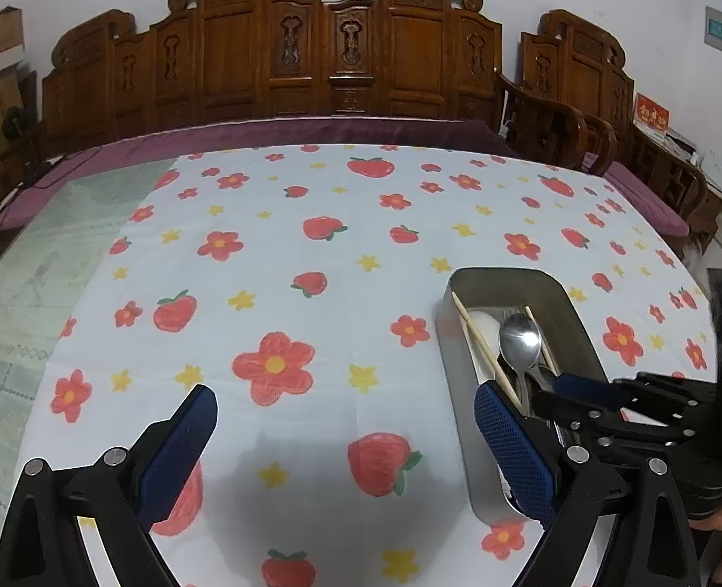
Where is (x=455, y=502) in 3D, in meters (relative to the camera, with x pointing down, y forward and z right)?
(0.147, 0.194, 0.069)

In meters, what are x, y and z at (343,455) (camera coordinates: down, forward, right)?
(0.115, 0.217, -0.012)

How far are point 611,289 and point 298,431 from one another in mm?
425

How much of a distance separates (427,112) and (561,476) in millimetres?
1288

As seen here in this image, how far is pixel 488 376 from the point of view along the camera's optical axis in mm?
258

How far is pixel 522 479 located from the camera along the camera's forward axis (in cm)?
7.6

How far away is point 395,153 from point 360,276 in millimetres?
343

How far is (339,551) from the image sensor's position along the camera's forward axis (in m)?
0.167

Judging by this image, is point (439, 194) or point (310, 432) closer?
point (310, 432)

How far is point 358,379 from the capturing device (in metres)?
0.261

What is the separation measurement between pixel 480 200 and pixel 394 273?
0.759ft

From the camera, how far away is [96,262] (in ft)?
1.116

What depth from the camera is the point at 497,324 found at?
0.279 m

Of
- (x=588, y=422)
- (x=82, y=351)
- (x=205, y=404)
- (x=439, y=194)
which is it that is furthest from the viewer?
(x=439, y=194)

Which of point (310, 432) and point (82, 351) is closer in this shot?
point (310, 432)

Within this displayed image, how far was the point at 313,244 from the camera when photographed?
0.376 meters

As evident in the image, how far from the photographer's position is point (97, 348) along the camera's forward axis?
253 mm

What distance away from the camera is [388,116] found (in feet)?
3.671

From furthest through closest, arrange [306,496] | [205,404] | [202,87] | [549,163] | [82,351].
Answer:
[202,87], [549,163], [82,351], [306,496], [205,404]

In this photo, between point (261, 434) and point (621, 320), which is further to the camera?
point (621, 320)

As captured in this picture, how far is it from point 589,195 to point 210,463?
0.765m

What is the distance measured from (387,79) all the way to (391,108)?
11.5 cm

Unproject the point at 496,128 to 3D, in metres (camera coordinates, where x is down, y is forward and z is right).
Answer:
(-0.642, 1.104, 0.535)
